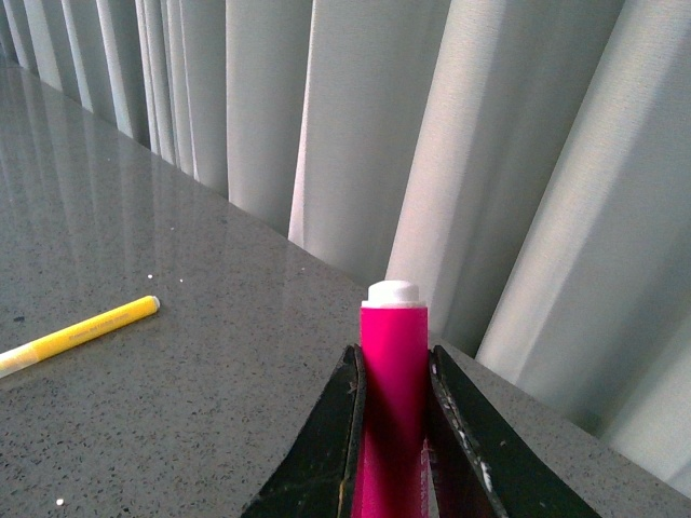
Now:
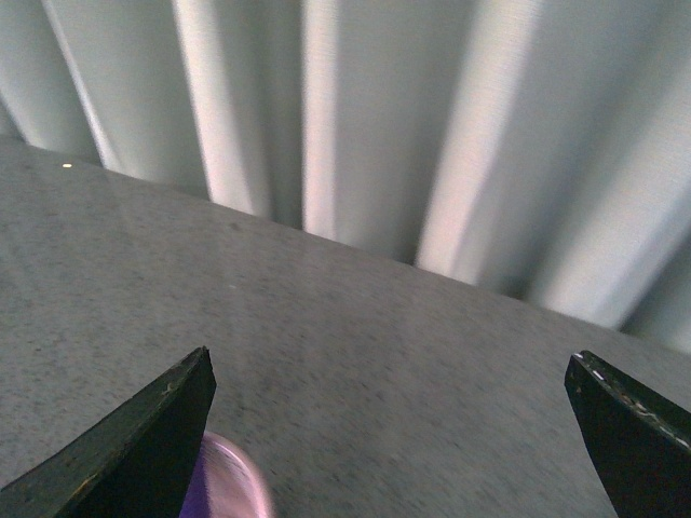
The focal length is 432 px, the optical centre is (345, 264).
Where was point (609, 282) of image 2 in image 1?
out of view
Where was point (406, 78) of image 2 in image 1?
[673, 228]
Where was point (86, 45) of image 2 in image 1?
[322, 133]
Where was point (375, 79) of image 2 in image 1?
[635, 222]
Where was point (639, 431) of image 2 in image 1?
on the gripper
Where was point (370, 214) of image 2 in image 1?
[569, 365]
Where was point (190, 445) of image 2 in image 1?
on the gripper
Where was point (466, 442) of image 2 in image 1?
out of view
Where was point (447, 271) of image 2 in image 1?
[668, 469]
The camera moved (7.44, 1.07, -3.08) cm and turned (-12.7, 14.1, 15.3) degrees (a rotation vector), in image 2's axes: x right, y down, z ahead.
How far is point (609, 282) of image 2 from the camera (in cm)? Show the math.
In image 1: out of view, so can't triangulate
Depth ≈ 35.0 cm
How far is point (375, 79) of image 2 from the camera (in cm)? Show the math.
In image 1: (635, 222)
Lens distortion: small
With the camera's turn undone = (635, 222) rotated by (12.7, -14.1, -15.3) degrees = (482, 75)
Shift in x = 482 − 375 = 107 px
Pixels from centre = 482 − 345 = 137 px
Depth = (focal length × move right − pixels from centre × move ahead) / shift = (432 × 7.44 − 137 × (-3.08)) / 107 = (3214.08 − (-421.96)) / 107 = 3636.04 / 107 = 34.0 cm
